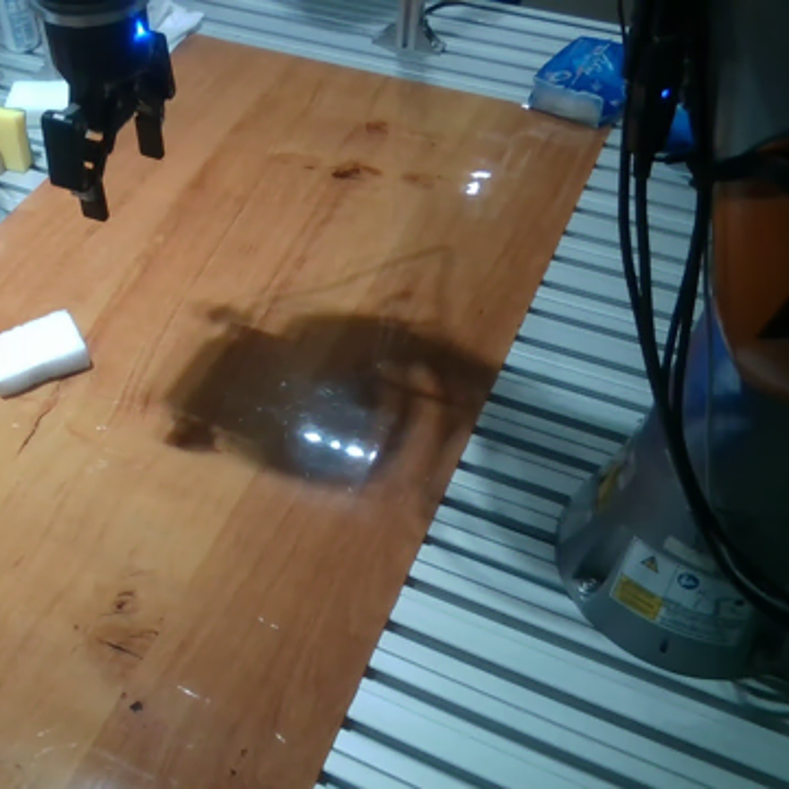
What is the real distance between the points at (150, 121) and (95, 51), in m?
0.130
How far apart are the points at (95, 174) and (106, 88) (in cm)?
6.3
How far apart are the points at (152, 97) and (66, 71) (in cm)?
9.1
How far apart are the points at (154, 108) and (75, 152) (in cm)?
10.3
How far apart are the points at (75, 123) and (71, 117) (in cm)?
0.6
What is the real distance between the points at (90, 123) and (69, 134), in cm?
3.4
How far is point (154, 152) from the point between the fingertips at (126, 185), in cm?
4.3
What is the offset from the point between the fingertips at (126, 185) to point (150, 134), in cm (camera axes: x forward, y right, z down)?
0.7, 1.9, -4.4
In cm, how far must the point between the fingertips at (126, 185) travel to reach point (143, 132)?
4.9
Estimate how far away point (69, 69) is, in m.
0.723
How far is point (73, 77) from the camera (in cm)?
72.7
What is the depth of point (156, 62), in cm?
80.0
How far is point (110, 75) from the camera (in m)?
0.722
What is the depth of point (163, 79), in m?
0.819
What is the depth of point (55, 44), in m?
0.715
